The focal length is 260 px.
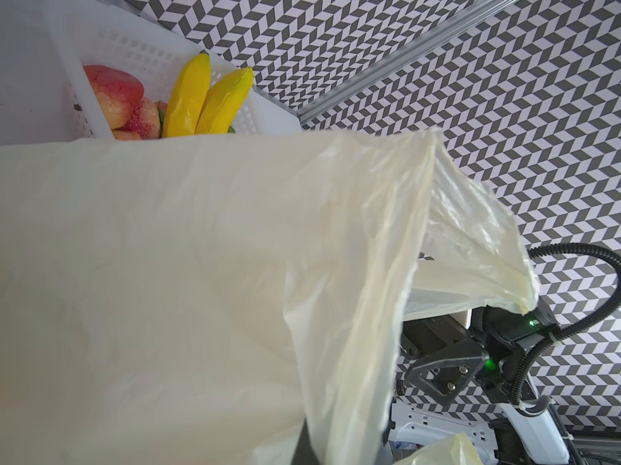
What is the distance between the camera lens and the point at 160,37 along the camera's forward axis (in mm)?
333

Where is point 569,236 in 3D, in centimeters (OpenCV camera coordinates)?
(60.0, 0.7, 58.4)

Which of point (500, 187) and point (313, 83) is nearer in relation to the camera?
point (500, 187)

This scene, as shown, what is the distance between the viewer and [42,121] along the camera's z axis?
0.300 metres

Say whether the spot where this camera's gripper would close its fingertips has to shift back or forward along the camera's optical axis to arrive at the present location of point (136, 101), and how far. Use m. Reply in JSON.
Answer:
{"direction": "forward", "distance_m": 0.240}

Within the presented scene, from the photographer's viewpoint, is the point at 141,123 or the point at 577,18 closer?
the point at 141,123

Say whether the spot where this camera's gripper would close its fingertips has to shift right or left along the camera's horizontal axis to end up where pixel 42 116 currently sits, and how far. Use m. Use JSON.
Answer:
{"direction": "left", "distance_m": 0.287}

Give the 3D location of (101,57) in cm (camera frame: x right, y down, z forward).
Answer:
(-22.8, -17.8, 31.3)

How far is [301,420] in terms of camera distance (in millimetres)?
122

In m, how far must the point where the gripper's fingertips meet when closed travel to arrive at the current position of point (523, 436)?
0.461

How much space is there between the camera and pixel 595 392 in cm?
56.6

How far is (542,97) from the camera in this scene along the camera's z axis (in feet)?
1.958

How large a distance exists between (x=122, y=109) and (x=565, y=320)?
926 millimetres

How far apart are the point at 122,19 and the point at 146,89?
0.075 meters

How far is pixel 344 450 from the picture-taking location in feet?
0.198

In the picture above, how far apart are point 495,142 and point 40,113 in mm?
820

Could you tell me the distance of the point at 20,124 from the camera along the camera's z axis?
28.4 cm

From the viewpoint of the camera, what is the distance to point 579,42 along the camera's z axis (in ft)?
1.848

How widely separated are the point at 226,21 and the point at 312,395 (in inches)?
23.98

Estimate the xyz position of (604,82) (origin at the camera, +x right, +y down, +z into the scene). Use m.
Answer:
(0.613, -0.297, 0.547)

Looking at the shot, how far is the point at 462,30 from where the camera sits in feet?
2.147

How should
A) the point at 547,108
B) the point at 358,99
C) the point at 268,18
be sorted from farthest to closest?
the point at 358,99, the point at 547,108, the point at 268,18

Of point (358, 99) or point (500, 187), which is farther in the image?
point (358, 99)

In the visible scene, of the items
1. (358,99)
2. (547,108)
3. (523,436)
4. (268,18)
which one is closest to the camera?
(523,436)

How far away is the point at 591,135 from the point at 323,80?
24.62 inches

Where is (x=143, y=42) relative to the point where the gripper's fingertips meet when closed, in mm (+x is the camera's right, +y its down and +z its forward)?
(-194, -260, 237)

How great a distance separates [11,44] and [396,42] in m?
0.700
